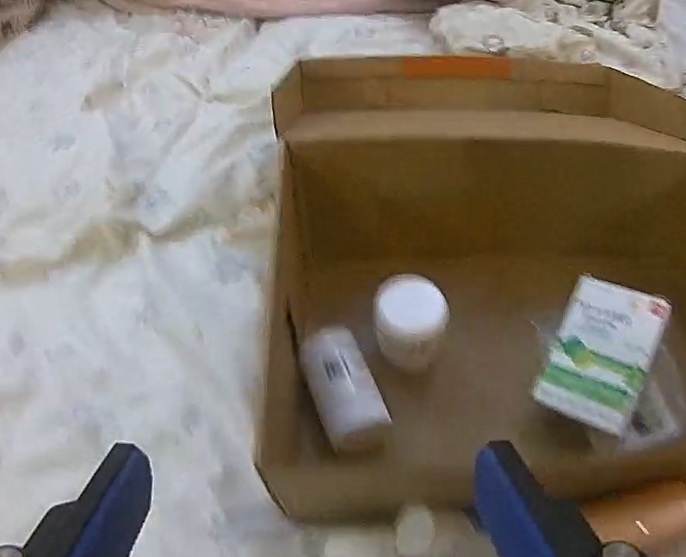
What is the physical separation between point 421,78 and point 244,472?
29.7cm

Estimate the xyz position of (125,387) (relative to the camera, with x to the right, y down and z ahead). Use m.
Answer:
(-0.138, 0.069, 0.312)

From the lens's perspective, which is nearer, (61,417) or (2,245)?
(61,417)

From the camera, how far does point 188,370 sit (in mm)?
316

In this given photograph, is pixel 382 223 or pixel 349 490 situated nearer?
pixel 349 490

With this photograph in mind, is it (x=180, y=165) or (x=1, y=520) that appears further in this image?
(x=180, y=165)

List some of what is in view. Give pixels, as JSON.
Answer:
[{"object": "green-and-white carton", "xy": [602, 356]}]

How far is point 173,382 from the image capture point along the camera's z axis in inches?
12.28

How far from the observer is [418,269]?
1.139 feet

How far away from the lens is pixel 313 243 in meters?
0.345

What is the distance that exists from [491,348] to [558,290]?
0.066 meters

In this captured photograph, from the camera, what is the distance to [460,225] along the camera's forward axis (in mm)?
334

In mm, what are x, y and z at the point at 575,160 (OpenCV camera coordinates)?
(142, -72, 297)

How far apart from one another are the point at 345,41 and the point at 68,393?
42.6 cm

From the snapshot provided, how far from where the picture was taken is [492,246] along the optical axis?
0.343 meters

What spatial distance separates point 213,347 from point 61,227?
0.189 metres

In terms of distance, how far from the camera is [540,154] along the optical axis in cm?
29.6

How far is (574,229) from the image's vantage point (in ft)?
1.082
